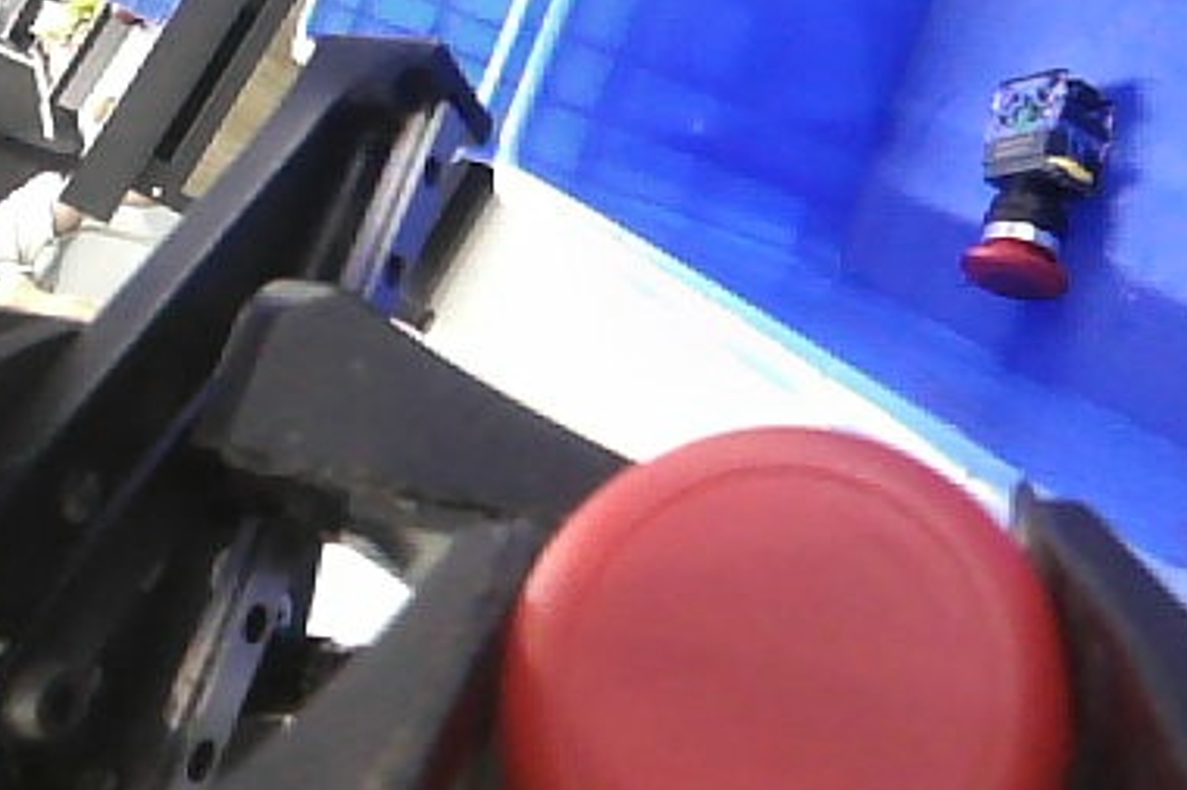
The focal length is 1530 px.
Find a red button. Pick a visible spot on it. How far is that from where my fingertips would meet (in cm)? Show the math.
Where the fingertips would meet: pixel (785, 629), depth ≈ 11.7 cm
Red button: pixel (788, 697), depth ≈ 9.2 cm
Forward = object depth - fingertip depth = 9.2 - 11.7 = -2.5 cm
Right of the fingertips ≈ 0.0 cm
Down from the fingertips ≈ -0.3 cm
Total distance = sqrt(forward^2 + right^2 + down^2) = sqrt((-2.5)^2 + 0.0^2 + (-0.3)^2) = 2.5 cm
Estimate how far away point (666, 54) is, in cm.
62.1
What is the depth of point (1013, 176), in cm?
54.7
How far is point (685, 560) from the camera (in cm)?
9.7
